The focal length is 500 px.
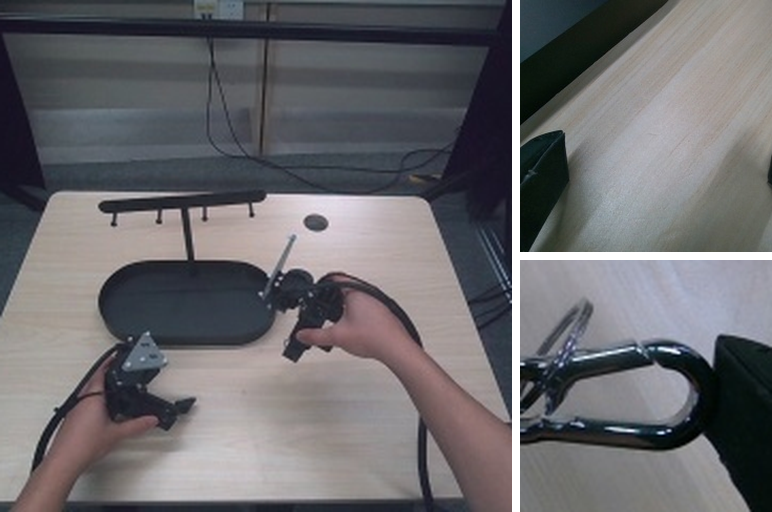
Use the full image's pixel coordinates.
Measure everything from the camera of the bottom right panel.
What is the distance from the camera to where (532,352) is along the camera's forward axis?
0.581ft

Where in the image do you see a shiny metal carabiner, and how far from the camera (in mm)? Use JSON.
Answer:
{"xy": [585, 435], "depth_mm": 97}

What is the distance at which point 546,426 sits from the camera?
0.096 m

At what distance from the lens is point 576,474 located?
7.49 inches

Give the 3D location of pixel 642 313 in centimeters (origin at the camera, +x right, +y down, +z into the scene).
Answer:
(-0.2, -2.6, 18.1)

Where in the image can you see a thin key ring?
(567, 322)

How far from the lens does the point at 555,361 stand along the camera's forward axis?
0.095 metres

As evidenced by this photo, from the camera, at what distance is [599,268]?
0.573 ft

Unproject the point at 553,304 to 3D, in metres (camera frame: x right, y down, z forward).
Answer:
(-0.033, -0.029, 0.175)

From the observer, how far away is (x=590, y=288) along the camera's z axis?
17.6 cm

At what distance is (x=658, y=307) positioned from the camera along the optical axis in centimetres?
18.1

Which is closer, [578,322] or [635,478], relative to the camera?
[578,322]

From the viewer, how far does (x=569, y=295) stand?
17.5 cm

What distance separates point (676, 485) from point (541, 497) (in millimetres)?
51

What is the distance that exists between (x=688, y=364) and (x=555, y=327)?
0.090 m

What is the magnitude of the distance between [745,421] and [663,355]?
1.9 cm

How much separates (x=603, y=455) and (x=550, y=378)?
9.9cm
